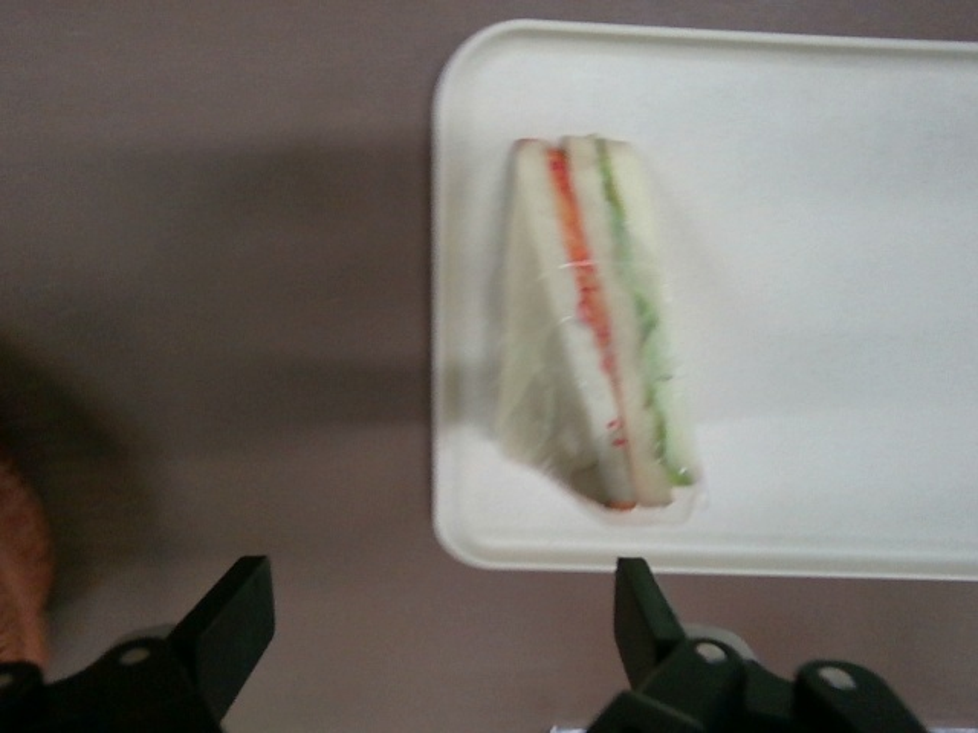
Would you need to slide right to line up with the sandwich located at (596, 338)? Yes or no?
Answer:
yes
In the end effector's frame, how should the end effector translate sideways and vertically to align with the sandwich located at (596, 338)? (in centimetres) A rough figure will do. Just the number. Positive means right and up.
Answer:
[+6, +5]
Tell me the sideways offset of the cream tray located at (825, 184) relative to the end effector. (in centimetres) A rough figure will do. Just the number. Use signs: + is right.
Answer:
+16
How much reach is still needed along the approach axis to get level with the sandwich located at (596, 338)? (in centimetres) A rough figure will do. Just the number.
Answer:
10
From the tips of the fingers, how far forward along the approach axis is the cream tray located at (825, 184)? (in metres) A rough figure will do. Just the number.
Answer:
0.11
